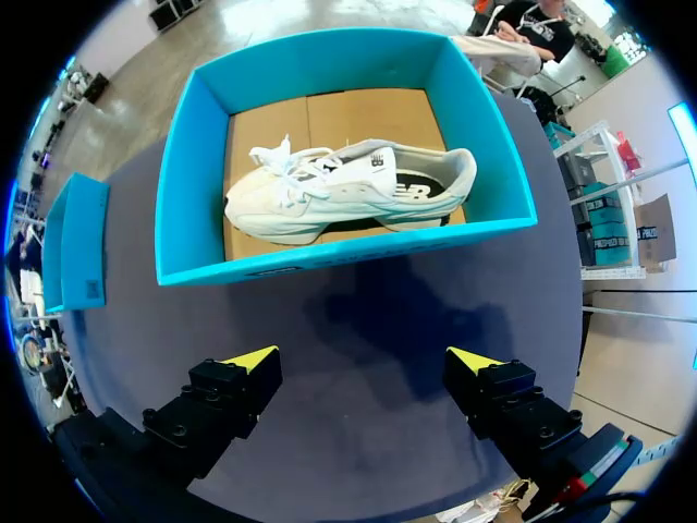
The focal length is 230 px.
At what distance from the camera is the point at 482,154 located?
0.232m

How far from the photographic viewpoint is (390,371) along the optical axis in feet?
0.984

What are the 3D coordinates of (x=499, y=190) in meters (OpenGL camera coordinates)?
(0.158, 0.091, -0.222)

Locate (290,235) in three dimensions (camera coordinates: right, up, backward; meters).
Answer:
(-0.087, 0.038, -0.260)

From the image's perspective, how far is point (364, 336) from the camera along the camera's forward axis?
29.9 cm

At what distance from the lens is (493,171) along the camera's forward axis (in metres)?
0.222

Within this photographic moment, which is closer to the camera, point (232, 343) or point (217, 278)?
point (217, 278)

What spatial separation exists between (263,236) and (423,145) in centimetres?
26.9

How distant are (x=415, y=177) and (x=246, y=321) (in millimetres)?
299

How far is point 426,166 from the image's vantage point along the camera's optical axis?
0.795 ft

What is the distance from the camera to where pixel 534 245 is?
1.061 ft

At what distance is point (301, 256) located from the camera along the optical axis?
6.28 inches

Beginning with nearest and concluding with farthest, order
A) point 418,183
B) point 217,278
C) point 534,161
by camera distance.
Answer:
1. point 217,278
2. point 418,183
3. point 534,161

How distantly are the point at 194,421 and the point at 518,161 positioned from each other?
300 millimetres

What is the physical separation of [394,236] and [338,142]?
225 millimetres

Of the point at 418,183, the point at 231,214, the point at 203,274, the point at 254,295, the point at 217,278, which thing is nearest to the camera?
the point at 203,274

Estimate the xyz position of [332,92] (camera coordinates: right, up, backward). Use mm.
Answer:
(-53, 300, -304)

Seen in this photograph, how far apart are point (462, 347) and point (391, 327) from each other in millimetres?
117

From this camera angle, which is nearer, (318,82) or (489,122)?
(489,122)

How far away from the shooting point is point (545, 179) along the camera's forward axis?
1.100ft

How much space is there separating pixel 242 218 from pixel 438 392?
36.3 centimetres

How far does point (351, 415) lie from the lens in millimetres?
293
